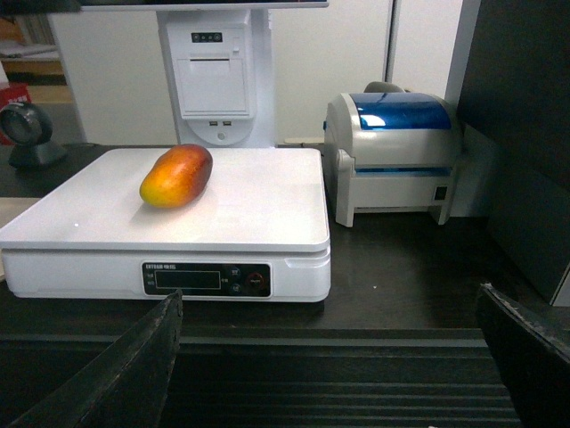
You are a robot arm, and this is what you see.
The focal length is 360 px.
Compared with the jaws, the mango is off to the left.
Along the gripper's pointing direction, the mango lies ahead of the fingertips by 0.29 meters.
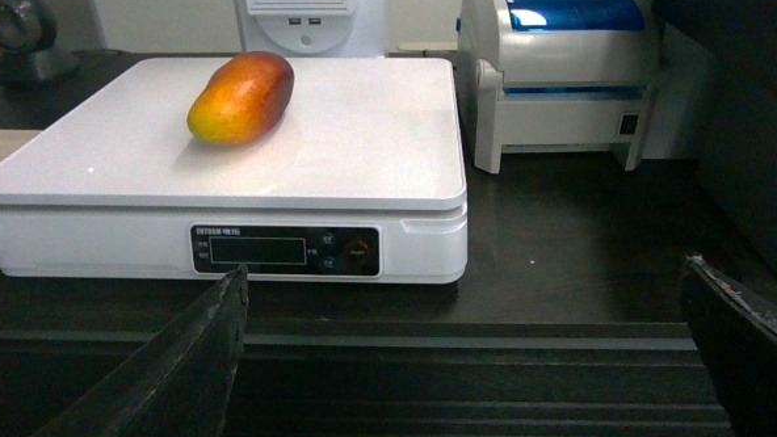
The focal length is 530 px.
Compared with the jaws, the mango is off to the left.
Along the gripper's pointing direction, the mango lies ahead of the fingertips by 0.29 meters.
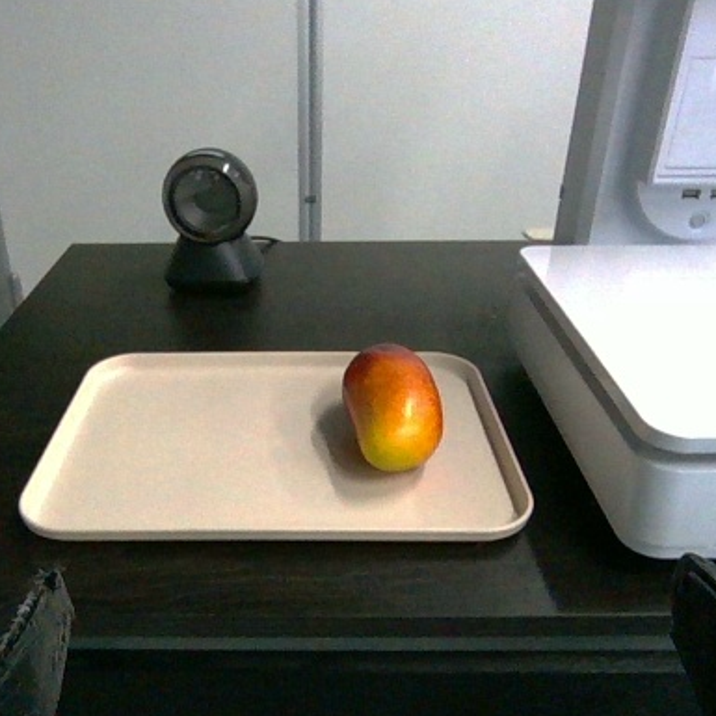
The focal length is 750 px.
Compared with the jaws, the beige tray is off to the left.
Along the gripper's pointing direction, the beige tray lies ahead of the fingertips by 0.32 meters.
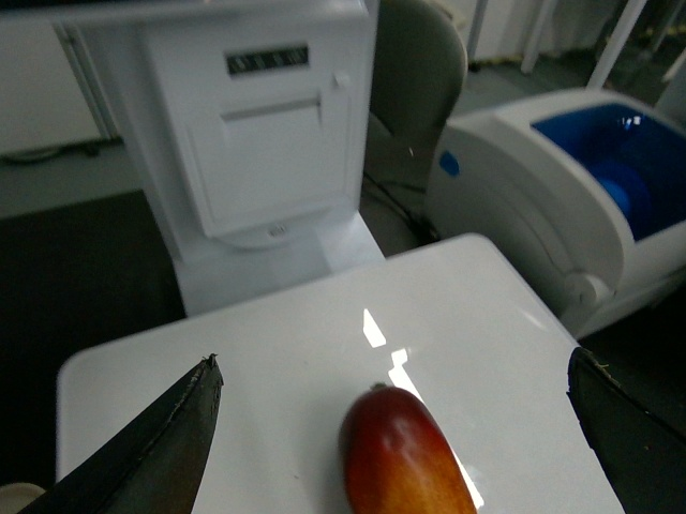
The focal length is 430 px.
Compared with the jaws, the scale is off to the left.
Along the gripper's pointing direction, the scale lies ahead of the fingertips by 0.17 meters.
